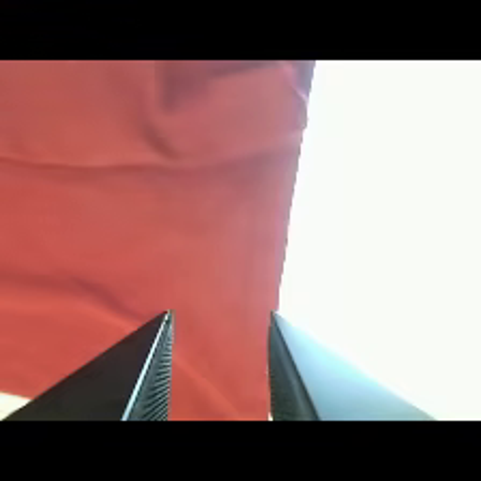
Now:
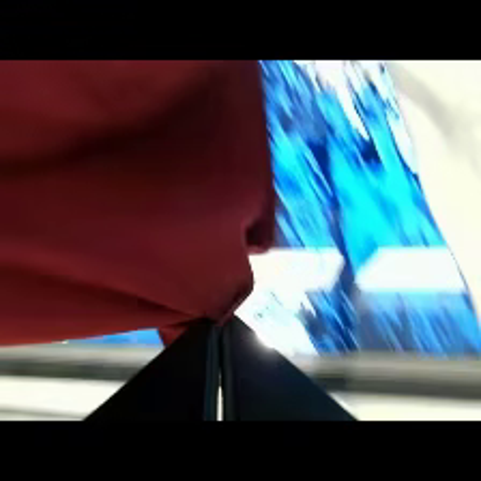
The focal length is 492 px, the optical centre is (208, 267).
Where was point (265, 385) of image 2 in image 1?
on the gripper
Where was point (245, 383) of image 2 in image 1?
on the gripper
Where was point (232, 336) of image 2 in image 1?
on the gripper
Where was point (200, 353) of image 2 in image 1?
on the gripper
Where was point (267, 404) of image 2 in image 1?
on the gripper
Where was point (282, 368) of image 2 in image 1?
on the gripper
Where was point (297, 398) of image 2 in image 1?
on the gripper
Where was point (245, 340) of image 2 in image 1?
on the gripper
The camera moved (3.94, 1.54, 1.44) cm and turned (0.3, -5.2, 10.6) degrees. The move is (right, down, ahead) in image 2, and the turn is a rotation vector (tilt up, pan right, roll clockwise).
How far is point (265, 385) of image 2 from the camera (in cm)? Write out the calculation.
In image 1: it moves with the camera, so can't triangulate
Estimated depth ≈ 11.2 cm
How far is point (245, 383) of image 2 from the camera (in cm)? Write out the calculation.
In image 1: it moves with the camera, so can't triangulate
Estimated depth ≈ 11.5 cm
